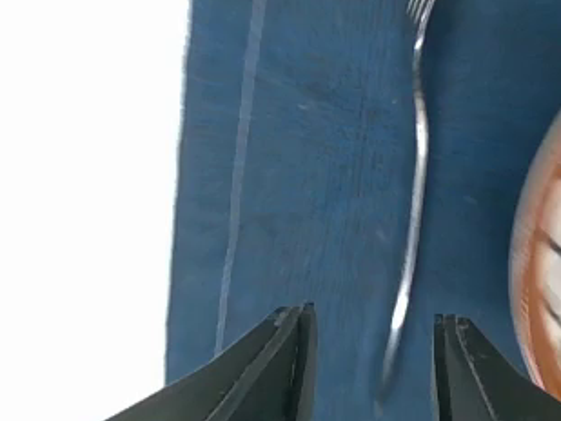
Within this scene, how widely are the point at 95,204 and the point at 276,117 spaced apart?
8.2 centimetres

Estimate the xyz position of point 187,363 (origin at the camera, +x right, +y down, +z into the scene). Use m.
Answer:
(-0.037, 0.063, 0.301)

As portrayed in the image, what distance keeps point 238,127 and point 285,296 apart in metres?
0.067

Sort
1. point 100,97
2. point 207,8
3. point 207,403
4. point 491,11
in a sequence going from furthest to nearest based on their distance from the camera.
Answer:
point 100,97
point 207,8
point 491,11
point 207,403

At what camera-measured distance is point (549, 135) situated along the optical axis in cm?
23.1

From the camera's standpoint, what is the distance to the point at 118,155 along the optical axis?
0.274 m

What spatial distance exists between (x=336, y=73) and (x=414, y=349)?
0.361 feet

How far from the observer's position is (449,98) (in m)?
0.234

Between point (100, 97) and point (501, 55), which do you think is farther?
point (100, 97)

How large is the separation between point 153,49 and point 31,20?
0.141 ft

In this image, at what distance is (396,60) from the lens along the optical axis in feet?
0.769

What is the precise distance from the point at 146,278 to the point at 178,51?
9.2 centimetres

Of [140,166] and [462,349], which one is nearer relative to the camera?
[462,349]

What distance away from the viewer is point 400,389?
11.08 inches

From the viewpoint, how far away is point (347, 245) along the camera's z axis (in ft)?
0.863

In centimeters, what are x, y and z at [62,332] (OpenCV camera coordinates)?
(-9.0, 5.2, 31.4)

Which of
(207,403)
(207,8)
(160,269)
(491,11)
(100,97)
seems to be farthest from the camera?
(160,269)

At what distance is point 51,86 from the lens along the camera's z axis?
0.270 metres

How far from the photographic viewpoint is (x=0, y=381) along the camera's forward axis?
13.10 inches

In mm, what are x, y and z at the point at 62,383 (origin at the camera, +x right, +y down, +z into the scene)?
(-94, 76, 325)

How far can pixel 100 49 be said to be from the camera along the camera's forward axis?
0.853 ft

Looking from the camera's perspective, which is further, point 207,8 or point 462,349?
point 207,8
